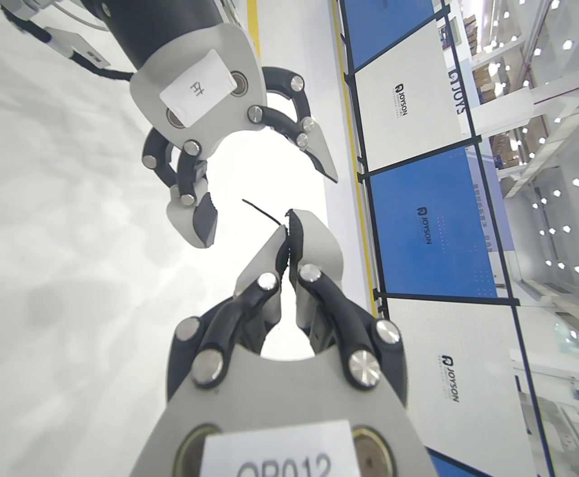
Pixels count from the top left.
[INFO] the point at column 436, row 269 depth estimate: 193 centimeters
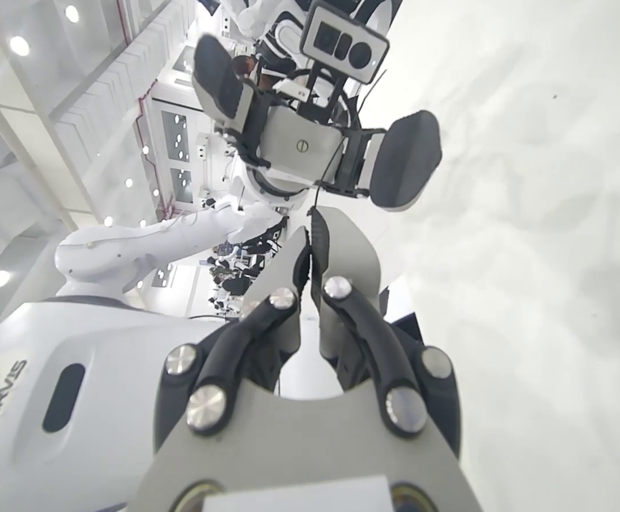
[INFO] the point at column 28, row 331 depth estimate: 36 centimeters
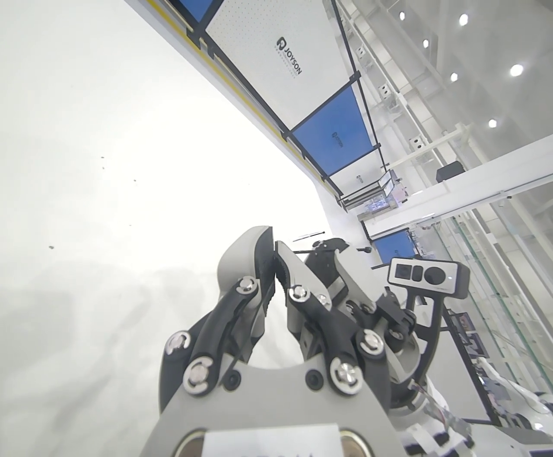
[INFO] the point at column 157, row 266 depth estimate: 18 centimeters
